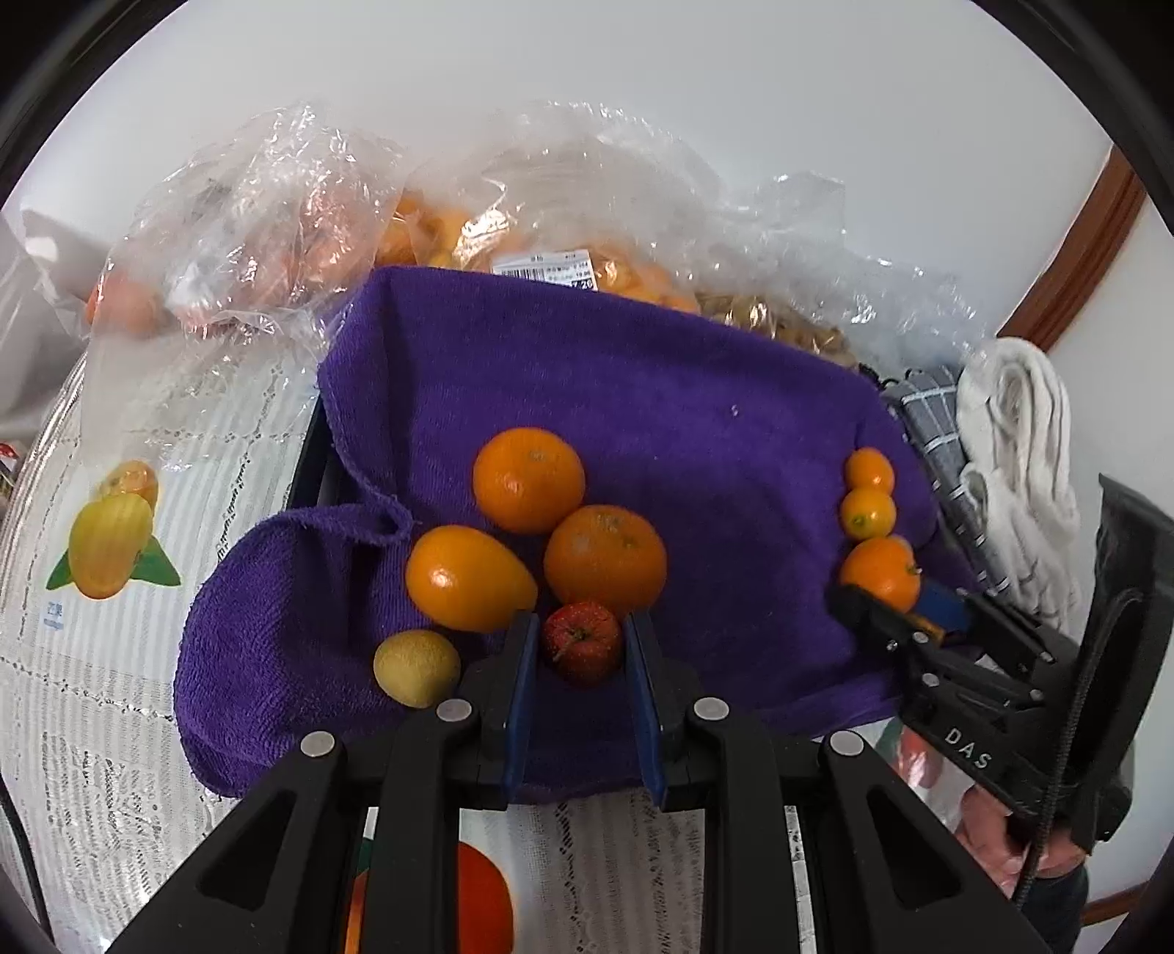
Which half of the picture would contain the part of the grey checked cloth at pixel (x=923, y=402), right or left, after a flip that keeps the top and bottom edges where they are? left
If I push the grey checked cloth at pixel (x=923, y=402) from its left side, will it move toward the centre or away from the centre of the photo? away from the centre
